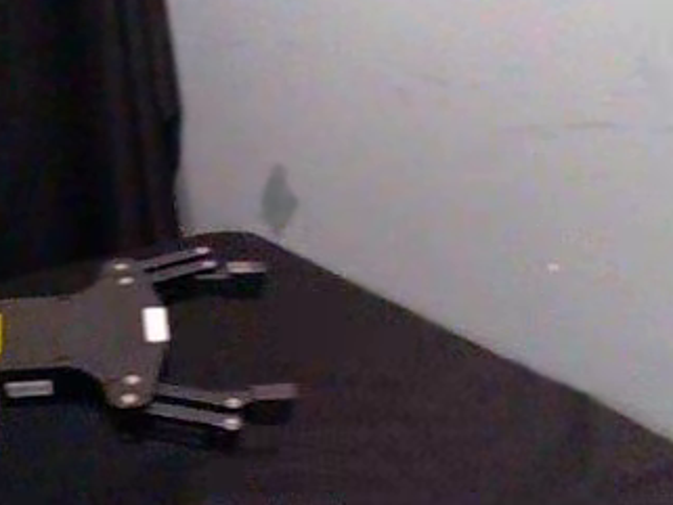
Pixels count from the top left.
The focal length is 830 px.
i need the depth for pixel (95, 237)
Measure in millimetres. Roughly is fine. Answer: 992 mm.
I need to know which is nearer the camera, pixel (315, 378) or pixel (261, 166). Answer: Pixel (315, 378).
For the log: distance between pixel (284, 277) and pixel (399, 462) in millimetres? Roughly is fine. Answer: 306 mm.
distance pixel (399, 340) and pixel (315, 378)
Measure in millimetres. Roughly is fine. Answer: 81 mm.
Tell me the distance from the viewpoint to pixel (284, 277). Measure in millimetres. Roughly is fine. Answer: 753 mm.
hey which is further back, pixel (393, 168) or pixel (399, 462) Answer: Pixel (393, 168).
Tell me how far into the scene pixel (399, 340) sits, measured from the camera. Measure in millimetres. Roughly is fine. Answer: 624 mm.
